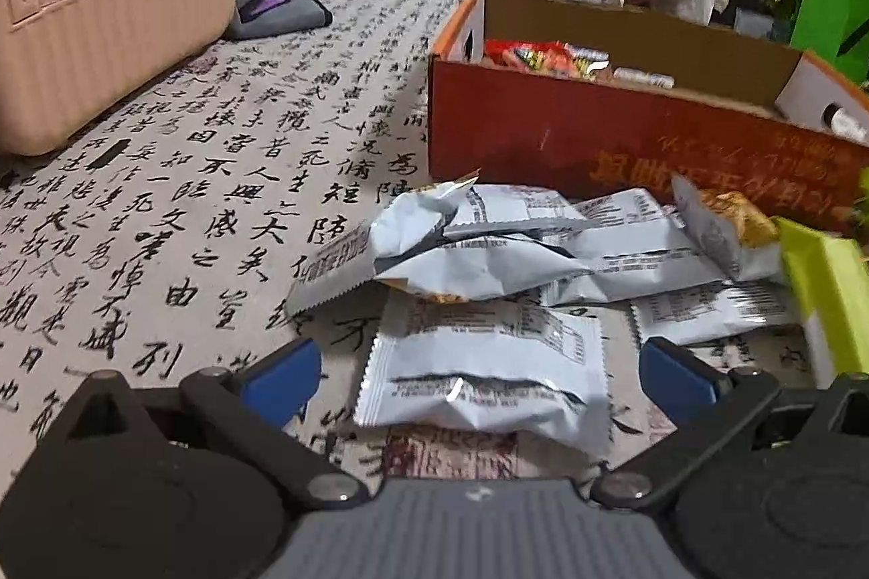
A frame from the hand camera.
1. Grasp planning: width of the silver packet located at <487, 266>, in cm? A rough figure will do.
roughly 2 cm
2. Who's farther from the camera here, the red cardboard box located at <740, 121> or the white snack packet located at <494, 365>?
The red cardboard box is deeper.
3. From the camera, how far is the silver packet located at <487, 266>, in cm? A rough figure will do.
Its depth is about 17 cm.
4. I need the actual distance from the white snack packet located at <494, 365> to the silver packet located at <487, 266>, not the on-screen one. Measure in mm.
Roughly 33 mm.
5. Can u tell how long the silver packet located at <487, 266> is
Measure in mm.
It comes to about 62 mm.
